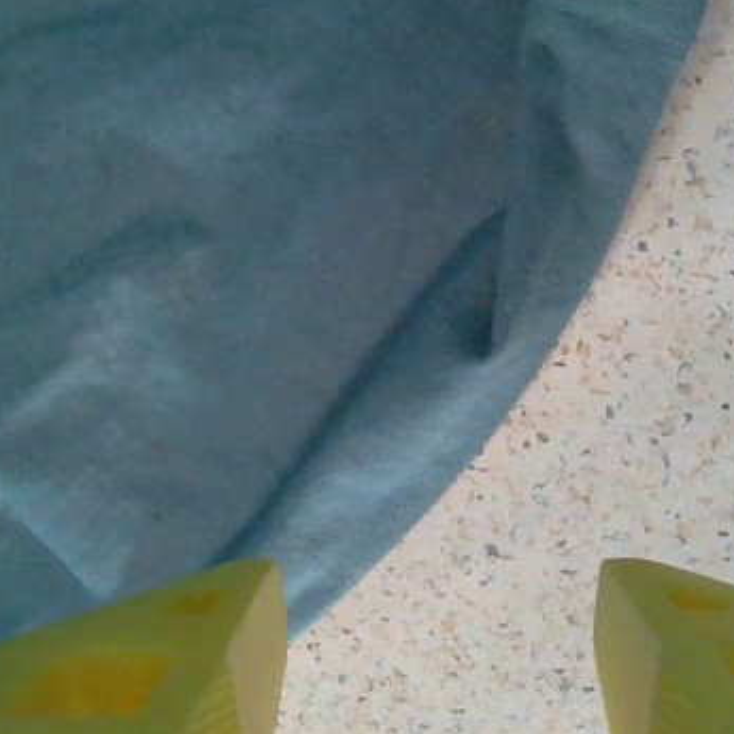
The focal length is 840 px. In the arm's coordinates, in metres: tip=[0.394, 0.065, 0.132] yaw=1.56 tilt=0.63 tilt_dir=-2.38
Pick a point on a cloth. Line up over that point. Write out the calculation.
Cloth: pixel (198, 113)
Spot straight below the gripper: (662, 422)
Gap right in the picture ≈ -0.138 m
Gap up in the picture ≈ 0.087 m
Picture right, in the arm's axes = (cos(yaw), sin(yaw)) = (cos(1.56), sin(1.56)) = (0.011, 1.000)
Picture up, in the arm's axes = (-sin(yaw), cos(yaw)) = (-1.000, 0.011)
Move = gap right × picture right + gap up × picture up = -0.138 × (0.011, 1.000) + 0.087 × (-1.000, 0.011) = (-0.089, -0.137) m
Goal = tip + move = (0.394, 0.065) + (-0.089, -0.137) = (0.305, -0.072) m
Distance to move = √((-0.089)² + (-0.137)²) = 0.163 m
Lined up before moving (within 0.02 m)? 0.163 ≥ 0.02, so no
